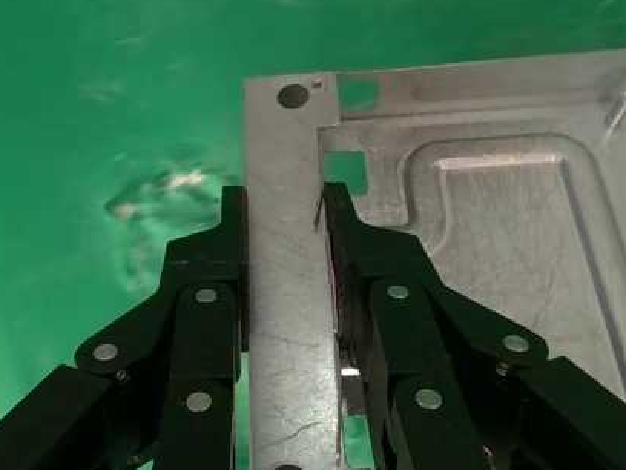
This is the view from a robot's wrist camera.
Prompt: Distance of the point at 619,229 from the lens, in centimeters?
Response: Approximately 20.3 cm

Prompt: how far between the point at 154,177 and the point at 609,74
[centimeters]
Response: Approximately 17.5 cm

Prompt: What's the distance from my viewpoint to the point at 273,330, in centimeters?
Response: Approximately 14.3 cm

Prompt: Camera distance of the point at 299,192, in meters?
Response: Approximately 0.159 m

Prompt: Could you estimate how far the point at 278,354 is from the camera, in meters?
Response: Approximately 0.141 m

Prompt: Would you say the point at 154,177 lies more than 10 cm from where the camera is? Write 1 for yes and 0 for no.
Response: 1

